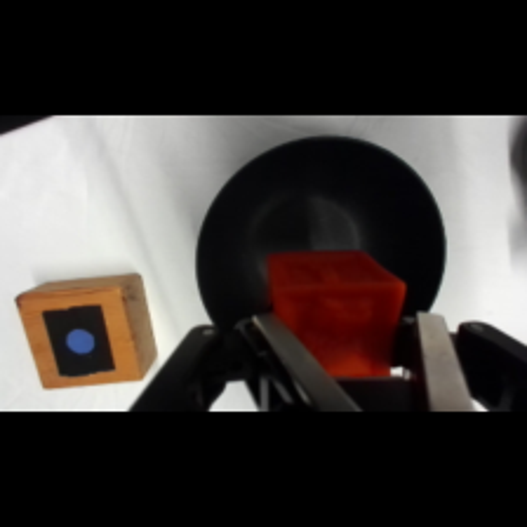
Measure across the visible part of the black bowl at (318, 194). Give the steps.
True size ≈ 16.6 cm
Edges: (200, 239), (441, 220)
Size in pixels = √((441 - 200)² + (239 - 220)²) = 242 px
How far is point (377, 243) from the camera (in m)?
0.248
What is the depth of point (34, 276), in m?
0.263
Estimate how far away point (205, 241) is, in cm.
20.3
